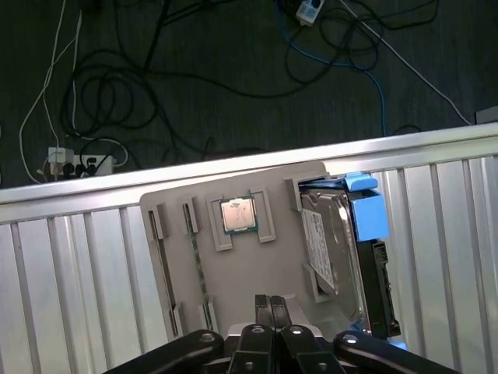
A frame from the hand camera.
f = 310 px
i need the depth for the processor chip at (237, 210)
About 12.8 in
Exceeds 0.6 in in width: the processor chip at (237, 210)?
Yes
